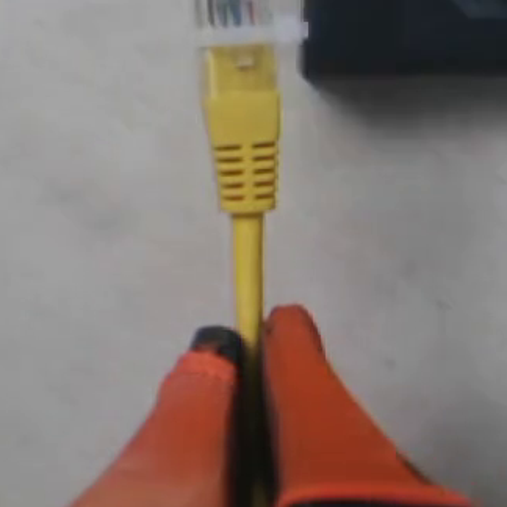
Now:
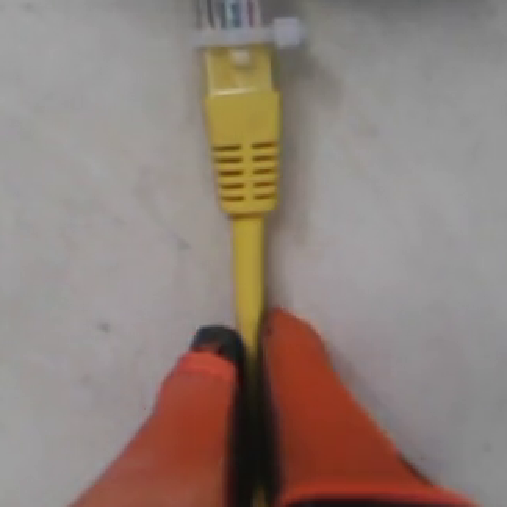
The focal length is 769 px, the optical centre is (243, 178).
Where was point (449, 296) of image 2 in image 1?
out of view
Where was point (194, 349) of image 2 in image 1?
on the gripper
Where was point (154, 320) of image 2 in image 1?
[430, 390]
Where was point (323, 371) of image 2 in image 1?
on the gripper
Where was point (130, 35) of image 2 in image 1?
[393, 202]
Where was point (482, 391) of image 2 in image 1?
out of view
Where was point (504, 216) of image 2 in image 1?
out of view
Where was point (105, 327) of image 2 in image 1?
[398, 397]
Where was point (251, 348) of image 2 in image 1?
on the gripper
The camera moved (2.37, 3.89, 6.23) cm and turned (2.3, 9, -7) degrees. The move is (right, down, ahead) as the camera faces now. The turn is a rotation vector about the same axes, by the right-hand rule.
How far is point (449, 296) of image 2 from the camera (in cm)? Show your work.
Same point in image 1: out of view, so can't triangulate
Depth by eye ~ 13.2 cm
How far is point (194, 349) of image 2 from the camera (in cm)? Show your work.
Same point in image 1: it moves with the camera, so can't triangulate
Depth by eye ~ 10.8 cm
